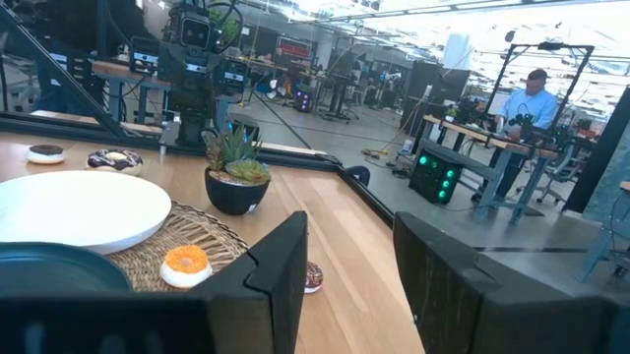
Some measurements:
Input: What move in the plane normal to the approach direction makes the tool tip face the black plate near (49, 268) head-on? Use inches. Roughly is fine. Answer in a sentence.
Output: Go 9 in to the left and 5 in down.
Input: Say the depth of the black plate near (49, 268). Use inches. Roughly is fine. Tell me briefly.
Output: Maybe 11 in.
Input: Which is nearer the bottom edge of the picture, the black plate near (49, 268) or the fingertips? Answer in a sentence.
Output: The black plate near (49, 268) is closer to the bottom edge than the fingertips.
